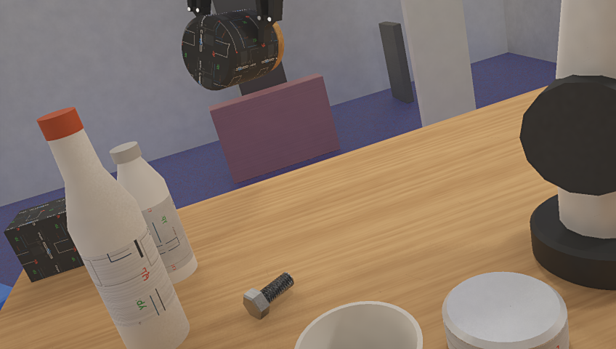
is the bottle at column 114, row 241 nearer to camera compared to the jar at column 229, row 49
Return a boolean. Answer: True
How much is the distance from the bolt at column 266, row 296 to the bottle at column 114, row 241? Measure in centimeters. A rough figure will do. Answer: About 15 cm
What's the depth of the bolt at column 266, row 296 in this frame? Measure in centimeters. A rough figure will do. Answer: About 48 cm
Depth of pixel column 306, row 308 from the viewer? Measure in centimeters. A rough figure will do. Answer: About 48 cm
